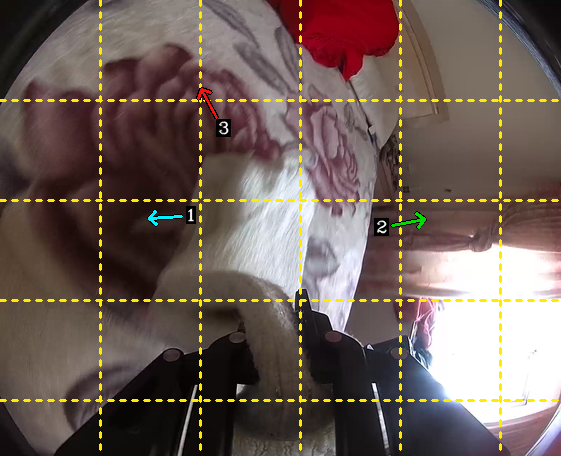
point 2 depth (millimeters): 1460
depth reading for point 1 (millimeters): 192
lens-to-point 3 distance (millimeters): 232
